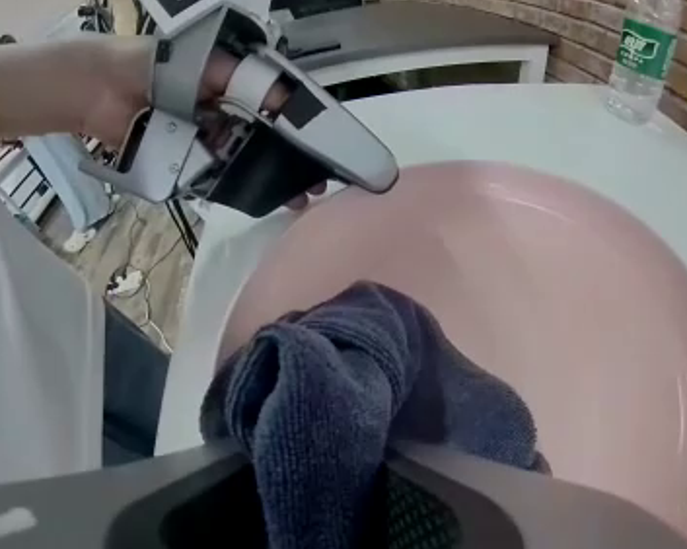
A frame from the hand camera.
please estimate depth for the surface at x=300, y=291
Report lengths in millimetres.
172
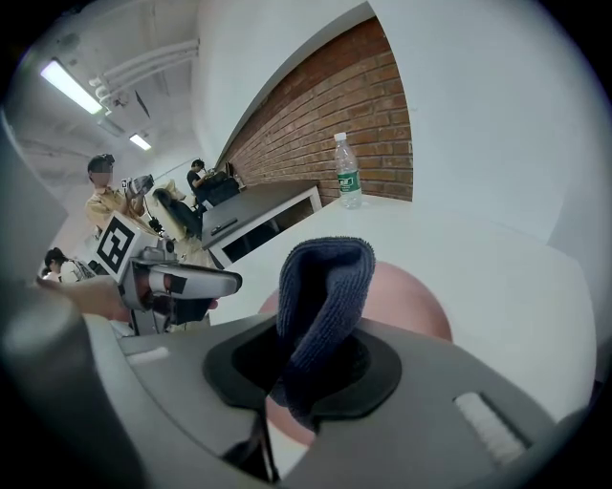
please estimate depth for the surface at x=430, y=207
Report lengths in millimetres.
339
